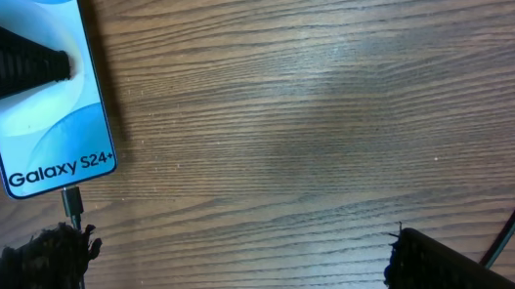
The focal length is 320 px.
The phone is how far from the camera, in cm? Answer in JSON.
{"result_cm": 22.3}
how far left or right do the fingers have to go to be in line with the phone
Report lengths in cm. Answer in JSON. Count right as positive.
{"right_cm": -14.0}
